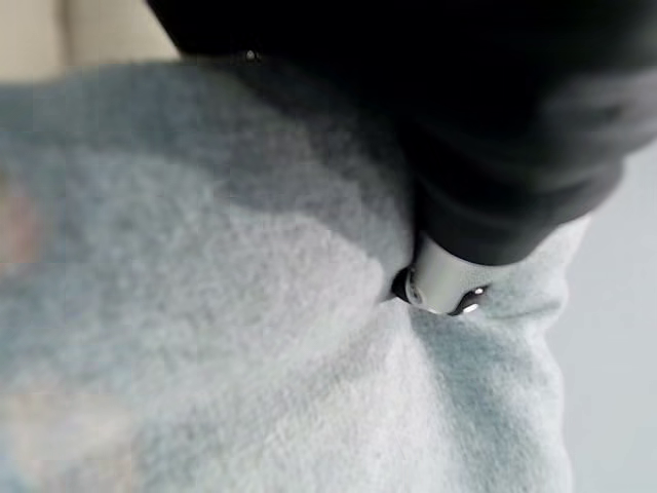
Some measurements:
Q1. I want to know how far the surface at (221, 63) is from the camera. (Unit: cm)
A1. It's roughly 5.6 cm from the lens.

Q2. In the actual world, the surface at (221, 63) is how far from the surface at (558, 245), in cm?
A2. It comes to 10.0 cm.

Q3. Could you figure out which of the surface at (361, 260) and the surface at (558, 245) is farther away?
A3. The surface at (558, 245) is farther.

Q4. Would you say the surface at (451, 278) is behind the surface at (72, 464), depth-wise, from the camera's view?
A4. yes

